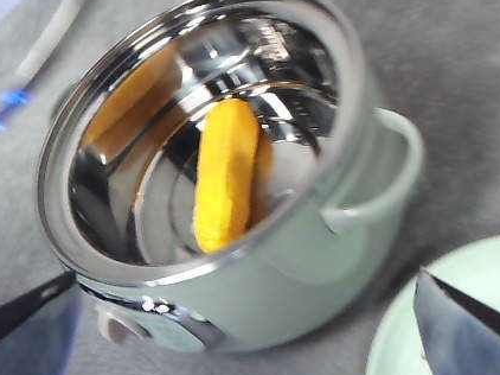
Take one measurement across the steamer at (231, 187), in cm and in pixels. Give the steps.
Actual size ≈ 25.6 cm
Endpoints: (133, 33), (319, 325)
Size in pixels = √((319 - 133)² + (325 - 33)²) = 346 px
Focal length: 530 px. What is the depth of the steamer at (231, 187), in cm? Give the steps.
Distance from the camera = focal length × actual size / size in pixels = 530 × 25.6 / 346 = 39.2 cm
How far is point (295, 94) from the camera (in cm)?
42.7
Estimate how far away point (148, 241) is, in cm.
42.2
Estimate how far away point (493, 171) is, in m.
0.383
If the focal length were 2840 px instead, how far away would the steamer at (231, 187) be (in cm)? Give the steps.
Distance from the camera = focal length × actual size / size in pixels = 2840 × 25.6 / 346 = 210.1 cm
